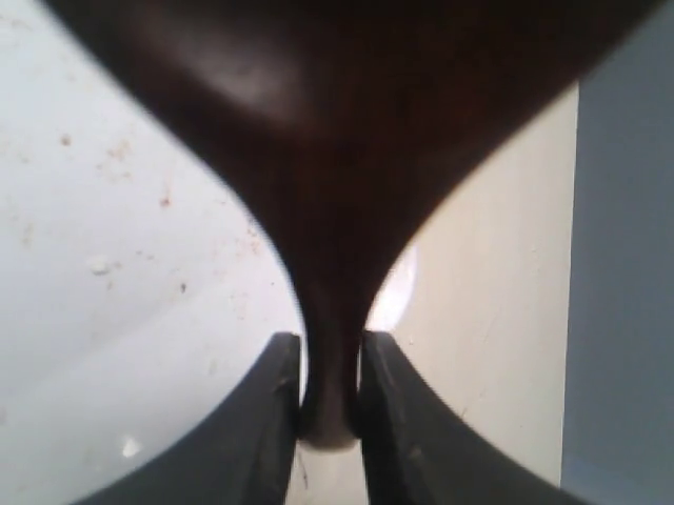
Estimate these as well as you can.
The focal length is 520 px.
how much further is the spot at [542, 397] than the spot at [39, 281] from the cam
(in cm) Leave out the unit.
32.8

Which is closer to the camera if you compare the spot at [316, 490] and the spot at [491, 223]?
spot at [316, 490]

The spot at [39, 281] from the spot at [491, 223], distance (cm)? Leave out the unit.
24.9

camera to the spot at [329, 468] distance pls
(in cm) Leave out the unit.
22.8

If I'm looking through this camera, how far away is the spot at [198, 369] (cm)? Leave out the unit.
16.4

How far is the spot at [198, 369] away from the spot at [329, 468] (cm)? Leave out the unit.
9.6

What's the distance to the spot at [428, 430] from the camera position (cm)? Leave out the unit.
7.7

Measure the spot at [316, 490] to the spot at [542, 397], straight line. (in cm) Leave out the unit.
29.7

